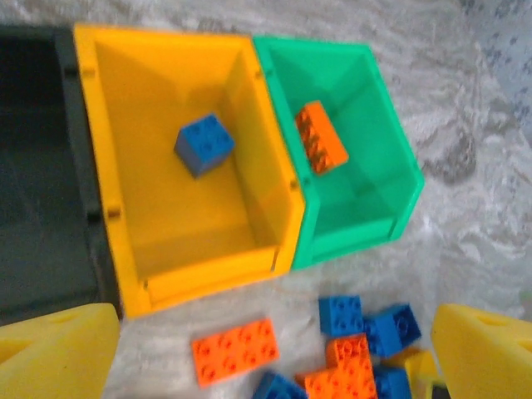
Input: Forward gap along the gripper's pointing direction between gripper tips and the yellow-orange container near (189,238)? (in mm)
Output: 152 millimeters.
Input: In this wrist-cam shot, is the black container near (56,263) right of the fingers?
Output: Nope.
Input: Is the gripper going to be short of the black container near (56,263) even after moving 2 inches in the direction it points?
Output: Yep.
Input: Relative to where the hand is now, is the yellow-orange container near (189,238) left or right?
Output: Left.
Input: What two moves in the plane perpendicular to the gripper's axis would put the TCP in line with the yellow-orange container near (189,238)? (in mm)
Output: 68 millimeters to the left, 68 millimeters down.
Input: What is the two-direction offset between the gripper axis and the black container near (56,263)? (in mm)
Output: 150 millimeters to the left, 64 millimeters down.
